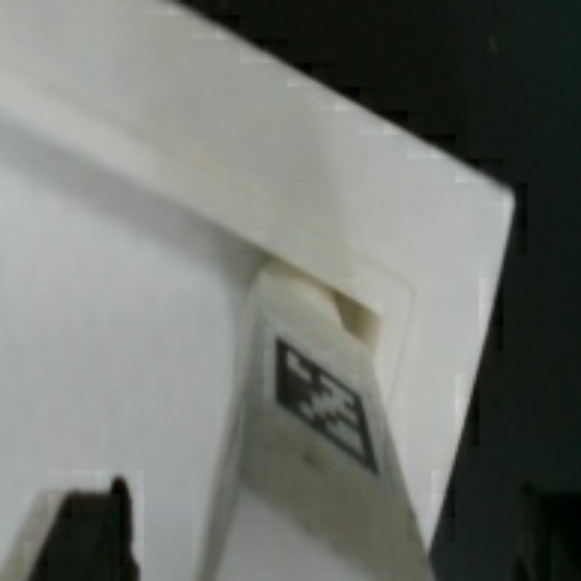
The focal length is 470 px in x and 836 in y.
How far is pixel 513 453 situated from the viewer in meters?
0.163

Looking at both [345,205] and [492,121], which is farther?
[492,121]

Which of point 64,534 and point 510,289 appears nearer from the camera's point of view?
point 64,534

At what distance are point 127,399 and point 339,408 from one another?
8.8cm

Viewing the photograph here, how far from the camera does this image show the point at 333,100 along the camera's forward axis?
0.116 meters

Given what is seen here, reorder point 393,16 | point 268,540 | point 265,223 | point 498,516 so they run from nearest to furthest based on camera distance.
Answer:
point 268,540, point 265,223, point 393,16, point 498,516

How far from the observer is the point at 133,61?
4.49 inches

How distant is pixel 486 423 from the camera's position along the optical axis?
6.33 inches

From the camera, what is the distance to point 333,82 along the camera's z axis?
0.143 m

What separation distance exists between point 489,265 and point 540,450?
0.062m

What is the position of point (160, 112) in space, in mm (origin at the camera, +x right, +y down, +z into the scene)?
(-32, -25, 116)

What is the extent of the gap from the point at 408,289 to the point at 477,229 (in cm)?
1.9

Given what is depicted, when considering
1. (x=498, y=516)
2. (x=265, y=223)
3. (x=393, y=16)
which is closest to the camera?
(x=265, y=223)

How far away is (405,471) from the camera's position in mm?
131

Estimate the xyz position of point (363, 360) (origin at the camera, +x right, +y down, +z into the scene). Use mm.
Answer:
(19, 10, 120)

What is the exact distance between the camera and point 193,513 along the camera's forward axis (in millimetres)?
162

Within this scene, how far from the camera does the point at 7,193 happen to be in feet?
0.471

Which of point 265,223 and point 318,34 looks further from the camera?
point 318,34

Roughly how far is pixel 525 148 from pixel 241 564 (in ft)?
0.410

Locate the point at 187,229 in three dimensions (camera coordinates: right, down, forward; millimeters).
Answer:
(-32, -11, 147)

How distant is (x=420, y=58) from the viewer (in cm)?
14.3

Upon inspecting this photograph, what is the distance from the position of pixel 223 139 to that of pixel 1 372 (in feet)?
0.297
